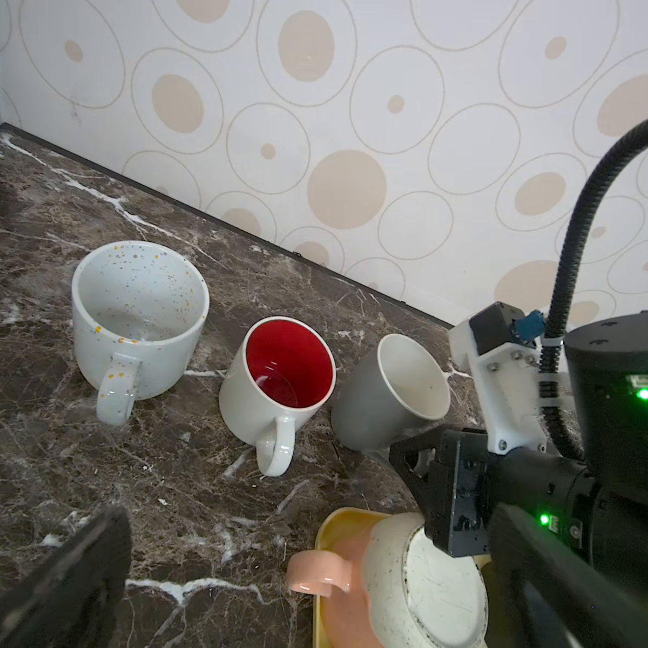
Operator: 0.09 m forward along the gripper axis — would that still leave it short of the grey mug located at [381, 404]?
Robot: yes
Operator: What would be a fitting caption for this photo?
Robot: A robot arm works among mugs on a dark marbled countertop.
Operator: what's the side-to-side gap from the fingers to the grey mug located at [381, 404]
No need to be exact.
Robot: 0.06 m right
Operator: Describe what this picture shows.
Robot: Several mugs and cups sit on a dark marbled surface beside a black robot arm, with one mug lying tipped over on a yellow item and circle-patterned wallpaper behind.
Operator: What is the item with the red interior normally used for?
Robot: Drinking hot beverages
